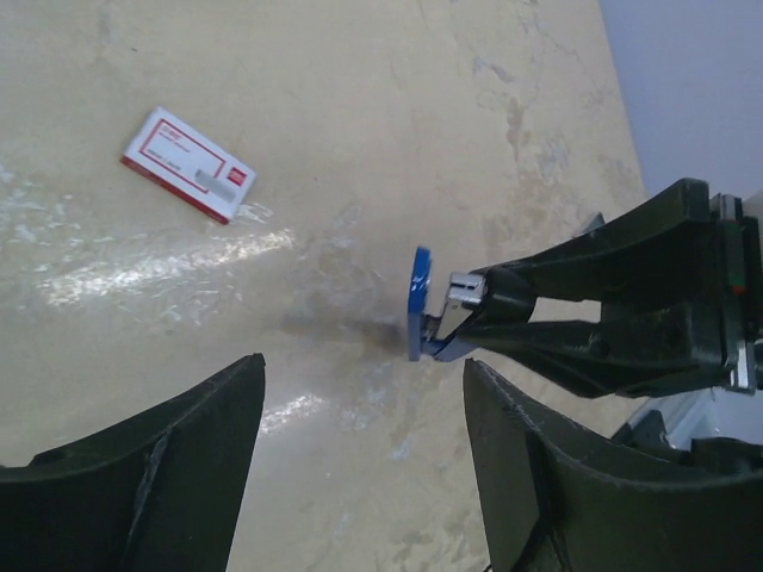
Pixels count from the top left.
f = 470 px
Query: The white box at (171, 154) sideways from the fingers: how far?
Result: left by 12.0 centimeters
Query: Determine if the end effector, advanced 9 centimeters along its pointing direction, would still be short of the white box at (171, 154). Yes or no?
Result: yes
